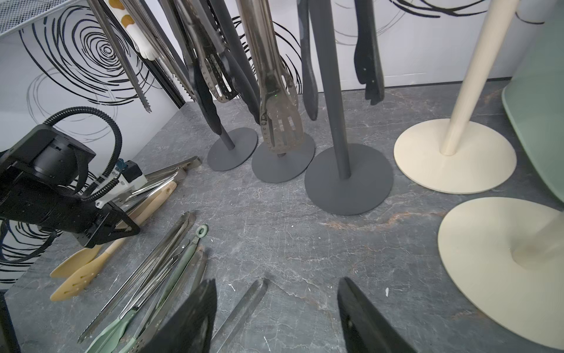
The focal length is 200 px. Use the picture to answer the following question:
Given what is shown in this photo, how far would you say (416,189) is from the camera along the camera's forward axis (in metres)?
0.285

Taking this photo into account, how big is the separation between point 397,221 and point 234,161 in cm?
33.7

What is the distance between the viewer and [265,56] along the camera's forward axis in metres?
0.166

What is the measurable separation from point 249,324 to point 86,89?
77.6cm

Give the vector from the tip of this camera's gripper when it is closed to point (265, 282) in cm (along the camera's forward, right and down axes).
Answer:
(18.6, -1.5, 9.1)

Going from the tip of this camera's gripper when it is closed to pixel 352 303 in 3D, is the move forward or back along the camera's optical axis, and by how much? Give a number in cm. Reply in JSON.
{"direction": "back", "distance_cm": 1.8}

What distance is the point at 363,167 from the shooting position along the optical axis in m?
0.332

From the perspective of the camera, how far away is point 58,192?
301mm

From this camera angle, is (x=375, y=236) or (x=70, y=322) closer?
(x=375, y=236)

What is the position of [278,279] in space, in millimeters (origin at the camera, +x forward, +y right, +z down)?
(277, 4, 135)

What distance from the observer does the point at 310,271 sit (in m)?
0.270

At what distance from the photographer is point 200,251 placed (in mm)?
339

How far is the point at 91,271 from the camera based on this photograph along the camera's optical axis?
38.9cm

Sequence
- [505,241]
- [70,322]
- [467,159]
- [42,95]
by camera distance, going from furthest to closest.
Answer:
[42,95]
[70,322]
[467,159]
[505,241]

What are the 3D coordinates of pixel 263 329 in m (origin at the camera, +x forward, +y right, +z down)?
(0.248, -0.016, 0.180)

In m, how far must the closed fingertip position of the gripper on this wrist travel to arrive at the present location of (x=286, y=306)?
0.192

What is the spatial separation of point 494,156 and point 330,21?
0.288 meters

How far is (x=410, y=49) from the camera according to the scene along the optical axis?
1.305ft

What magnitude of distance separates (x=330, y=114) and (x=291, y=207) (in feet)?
0.517

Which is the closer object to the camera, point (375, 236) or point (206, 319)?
point (206, 319)

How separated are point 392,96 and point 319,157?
0.674 ft

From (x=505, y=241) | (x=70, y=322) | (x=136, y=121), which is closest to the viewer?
(x=505, y=241)

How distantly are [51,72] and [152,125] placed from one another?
0.915 feet

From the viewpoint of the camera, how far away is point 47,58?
0.532 m

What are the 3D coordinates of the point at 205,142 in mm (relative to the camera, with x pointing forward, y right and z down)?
(561, -200, -88)

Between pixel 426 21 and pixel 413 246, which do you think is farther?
pixel 426 21

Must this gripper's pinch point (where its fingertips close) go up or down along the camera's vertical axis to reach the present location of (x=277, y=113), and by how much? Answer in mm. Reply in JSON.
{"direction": "up", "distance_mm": 109}
